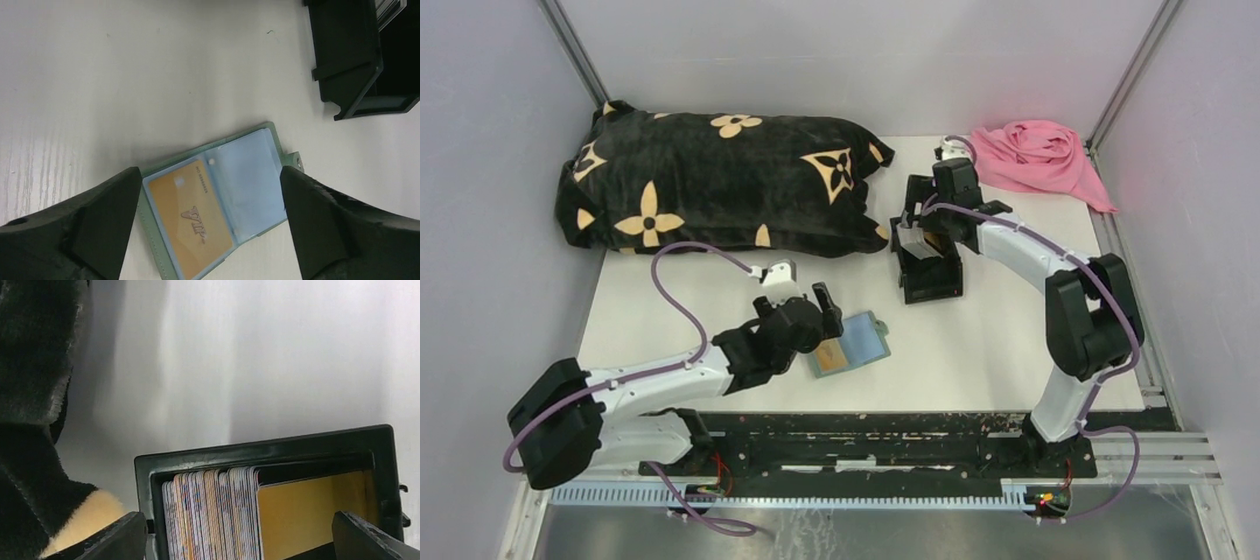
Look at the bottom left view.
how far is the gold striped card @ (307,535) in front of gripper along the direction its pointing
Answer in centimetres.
1.4 centimetres more.
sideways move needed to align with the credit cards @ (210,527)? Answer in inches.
From here, 0.5 inches left.
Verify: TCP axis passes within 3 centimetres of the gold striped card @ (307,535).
nope
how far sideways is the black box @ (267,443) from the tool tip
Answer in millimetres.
Roughly 13 millimetres right.
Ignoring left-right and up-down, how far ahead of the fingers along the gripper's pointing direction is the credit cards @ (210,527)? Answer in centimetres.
Estimated 1.5 centimetres.
